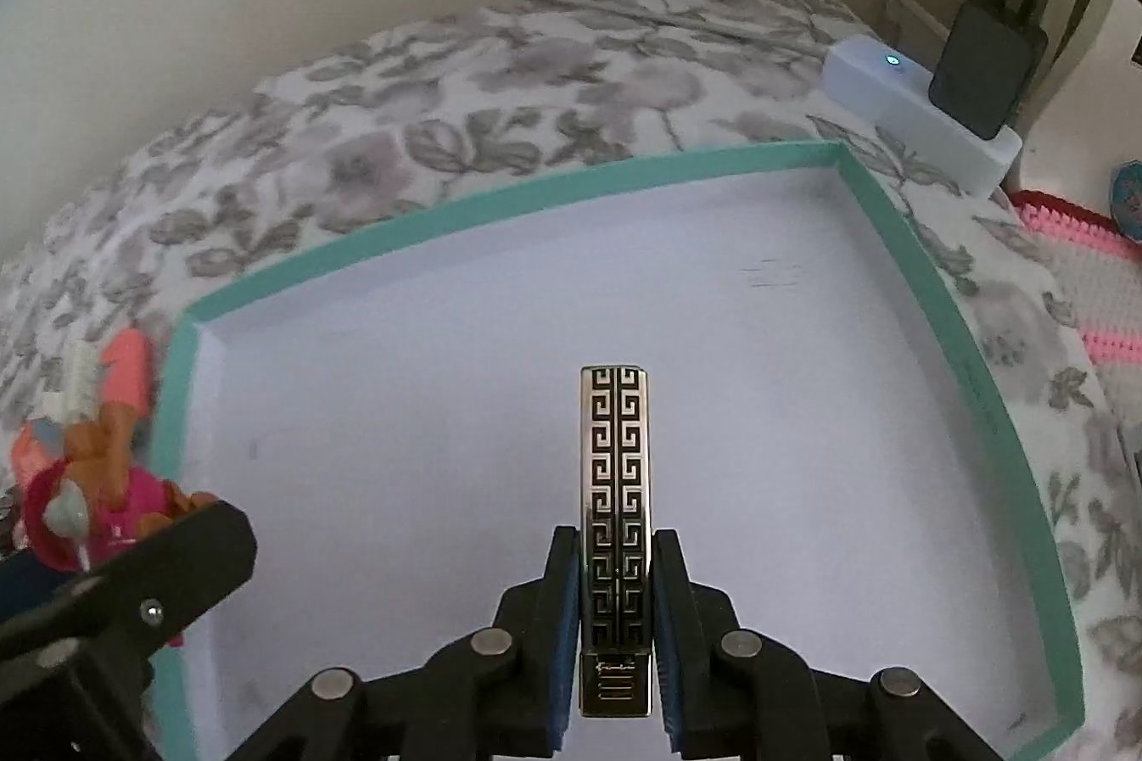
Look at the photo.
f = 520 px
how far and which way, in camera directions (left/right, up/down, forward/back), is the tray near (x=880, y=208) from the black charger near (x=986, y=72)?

Left: 7.0 centimeters, down: 7.7 centimeters, forward: 1.5 centimeters

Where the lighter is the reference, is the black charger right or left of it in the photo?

Right

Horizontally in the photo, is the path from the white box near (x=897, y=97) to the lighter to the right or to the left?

Left

